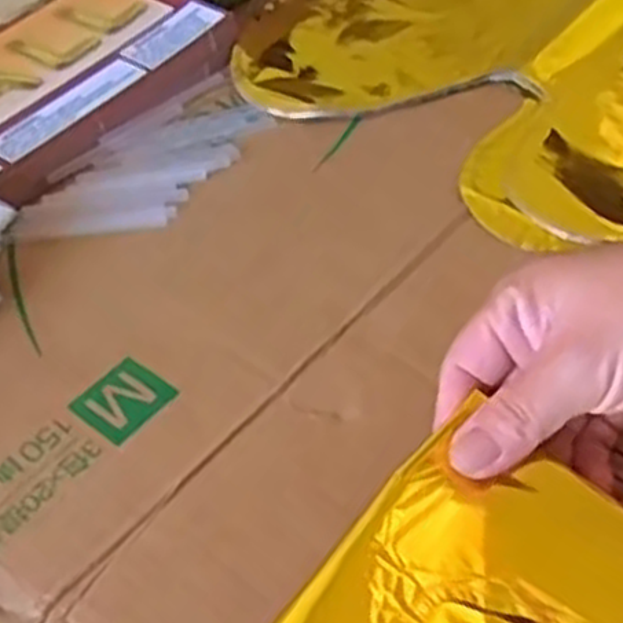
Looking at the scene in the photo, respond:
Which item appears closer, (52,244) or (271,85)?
(52,244)

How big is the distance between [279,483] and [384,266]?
116 millimetres

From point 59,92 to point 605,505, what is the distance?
1.194ft

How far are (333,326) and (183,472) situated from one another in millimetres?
89

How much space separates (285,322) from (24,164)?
0.174 metres

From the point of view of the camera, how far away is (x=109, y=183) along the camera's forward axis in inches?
20.36

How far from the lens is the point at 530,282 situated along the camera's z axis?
1.151ft

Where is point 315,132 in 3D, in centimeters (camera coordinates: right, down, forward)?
(0.2, -9.1, 52.3)

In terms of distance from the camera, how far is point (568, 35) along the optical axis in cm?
54.8

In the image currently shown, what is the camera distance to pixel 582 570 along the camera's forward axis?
1.077 ft

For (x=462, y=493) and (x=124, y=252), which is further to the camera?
(x=124, y=252)

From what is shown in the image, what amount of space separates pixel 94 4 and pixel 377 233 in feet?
0.842

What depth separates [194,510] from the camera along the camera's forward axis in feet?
1.262

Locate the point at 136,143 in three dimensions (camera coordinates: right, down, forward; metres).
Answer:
(-0.090, -0.087, 0.537)

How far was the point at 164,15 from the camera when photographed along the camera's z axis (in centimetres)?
59.2

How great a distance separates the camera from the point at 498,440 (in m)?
0.340

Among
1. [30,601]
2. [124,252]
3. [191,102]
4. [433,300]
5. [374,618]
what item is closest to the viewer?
[374,618]

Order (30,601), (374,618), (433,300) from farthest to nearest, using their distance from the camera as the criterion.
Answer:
(433,300) > (30,601) > (374,618)

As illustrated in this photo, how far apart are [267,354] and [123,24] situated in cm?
25.9

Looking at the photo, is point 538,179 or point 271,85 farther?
point 271,85

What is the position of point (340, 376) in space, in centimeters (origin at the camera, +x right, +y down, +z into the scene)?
(1.2, 2.6, 41.8)

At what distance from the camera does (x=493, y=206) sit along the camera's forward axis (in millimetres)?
467

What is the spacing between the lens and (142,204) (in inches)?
19.85
